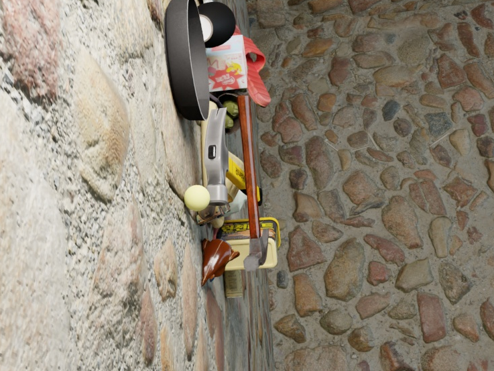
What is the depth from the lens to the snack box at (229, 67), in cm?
135.5
